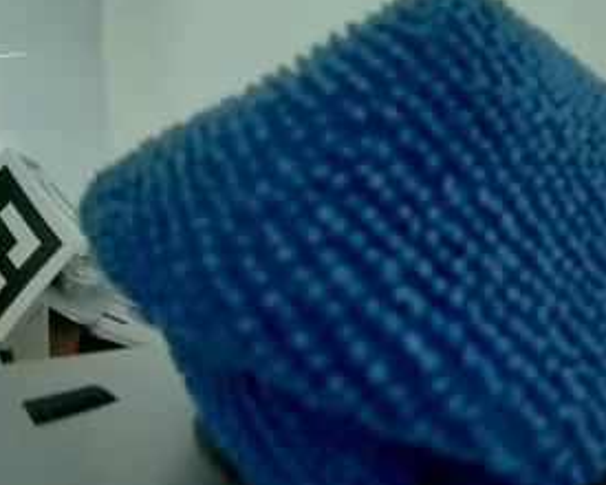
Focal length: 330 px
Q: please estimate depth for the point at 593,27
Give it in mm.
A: 228 mm
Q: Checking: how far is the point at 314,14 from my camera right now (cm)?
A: 61.8 cm
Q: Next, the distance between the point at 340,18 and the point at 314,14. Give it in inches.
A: 3.5 in
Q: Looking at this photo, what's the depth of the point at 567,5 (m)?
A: 0.241 m
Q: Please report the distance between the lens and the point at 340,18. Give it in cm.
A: 56.3 cm
